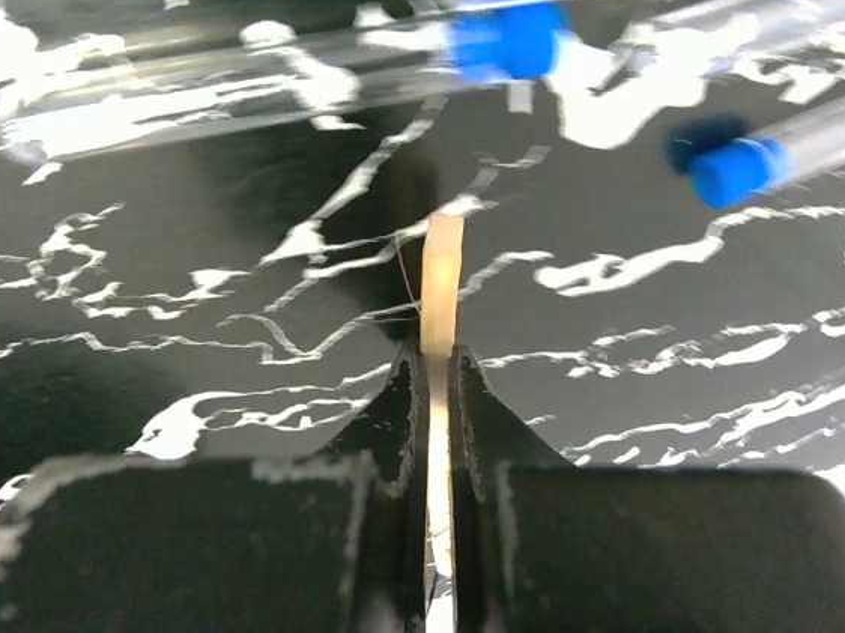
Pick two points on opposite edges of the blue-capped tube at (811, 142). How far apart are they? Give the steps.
True size ≈ 1.5 cm
Edge pixels: (801, 114), (823, 172)
Size in the image = sqrt((823 - 801)^2 + (172 - 114)^2) = 62 px
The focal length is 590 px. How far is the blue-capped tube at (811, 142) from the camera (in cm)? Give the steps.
Depth = focal length * true size / size in the image = 590 * 1.5 / 62 = 14.3 cm
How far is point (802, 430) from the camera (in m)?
0.27
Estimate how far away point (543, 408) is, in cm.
19.3
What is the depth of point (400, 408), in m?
0.10
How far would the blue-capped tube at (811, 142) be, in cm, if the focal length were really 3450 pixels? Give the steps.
Depth = focal length * true size / size in the image = 3450 * 1.5 / 62 = 83.5 cm
